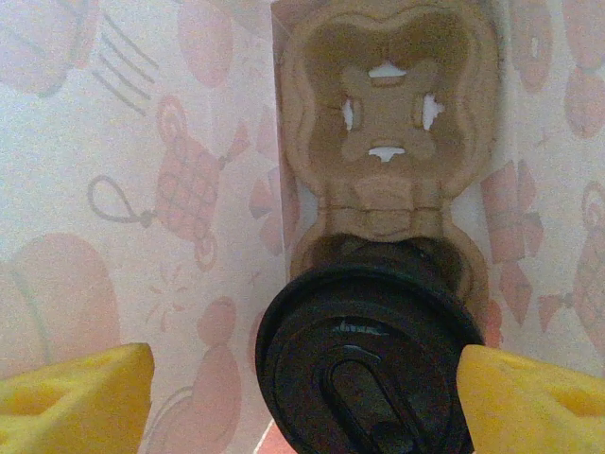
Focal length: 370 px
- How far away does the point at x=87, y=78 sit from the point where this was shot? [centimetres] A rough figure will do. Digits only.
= 9
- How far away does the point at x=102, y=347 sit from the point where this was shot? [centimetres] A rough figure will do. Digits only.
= 10
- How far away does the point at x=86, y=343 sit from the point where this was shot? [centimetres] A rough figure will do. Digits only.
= 9
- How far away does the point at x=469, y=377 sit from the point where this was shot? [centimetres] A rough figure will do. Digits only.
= 9
